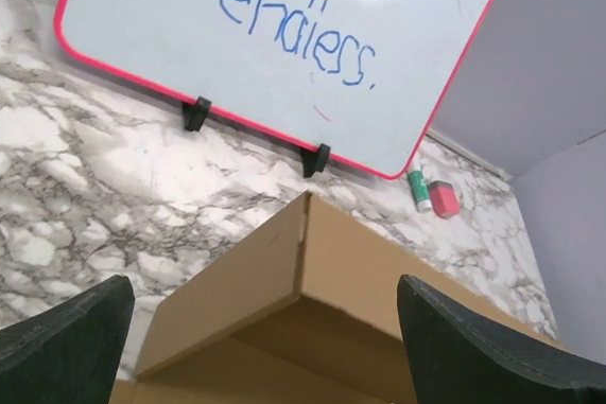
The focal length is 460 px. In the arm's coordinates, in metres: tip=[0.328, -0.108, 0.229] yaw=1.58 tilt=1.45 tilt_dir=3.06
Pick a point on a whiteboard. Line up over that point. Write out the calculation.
Whiteboard: pixel (316, 49)
Spot straight below the gripper: (70, 395)
Error right in the picture ≈ 0.134 m
Error up in the picture ≈ 0.333 m
Picture right, in the arm's axes = (cos(yaw), sin(yaw)) = (cos(1.58), sin(1.58)) = (-0.009, 1.000)
Picture up, in the arm's axes = (-sin(yaw), cos(yaw)) = (-1.000, -0.009)
Move = error right * picture right + error up * picture up = 0.134 * (-0.009, 1.000) + 0.333 * (-1.000, -0.009) = (-0.334, 0.131) m
New position = tip + move = (0.328, -0.108) + (-0.334, 0.131) = (-0.006, 0.023) m
Length of the move = sqrt((-0.334)^2 + 0.131^2) = 0.359 m
Lined up before moving (within 0.02 m)? 0.359 >= 0.02, so no
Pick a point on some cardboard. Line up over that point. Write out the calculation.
Cardboard: pixel (270, 393)
Spot straight below the gripper: (70, 395)
Error right in the picture ≈ 0.157 m
Error up in the picture ≈ 0.020 m
Picture right, in the arm's axes = (cos(yaw), sin(yaw)) = (cos(1.58), sin(1.58)) = (-0.009, 1.000)
Picture up, in the arm's axes = (-sin(yaw), cos(yaw)) = (-1.000, -0.009)
Move = error right * picture right + error up * picture up = 0.157 * (-0.009, 1.000) + 0.020 * (-1.000, -0.009) = (-0.021, 0.157) m
New position = tip + move = (0.328, -0.108) + (-0.021, 0.157) = (0.307, 0.049) m
Length of the move = sqrt((-0.021)^2 + 0.157^2) = 0.158 m
Lined up before moving (within 0.02 m)? 0.158 >= 0.02, so no
